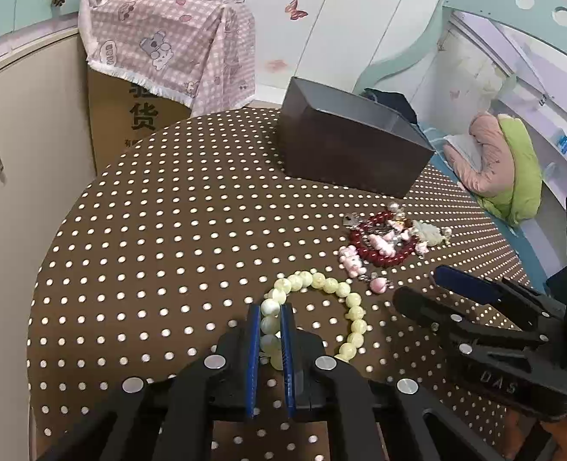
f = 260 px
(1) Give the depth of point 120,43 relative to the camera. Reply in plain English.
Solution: It's roughly 20.4 in from the lens.
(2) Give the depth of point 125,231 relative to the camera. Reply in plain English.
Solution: It's roughly 5.8 in from the lens.
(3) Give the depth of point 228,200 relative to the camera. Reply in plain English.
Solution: It's roughly 7.6 in from the lens.
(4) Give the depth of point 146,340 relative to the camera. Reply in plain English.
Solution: It's roughly 4.3 in from the lens.
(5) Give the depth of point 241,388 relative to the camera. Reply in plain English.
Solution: It's roughly 2.7 in from the lens.
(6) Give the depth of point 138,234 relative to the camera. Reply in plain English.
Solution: It's roughly 5.9 in from the lens.
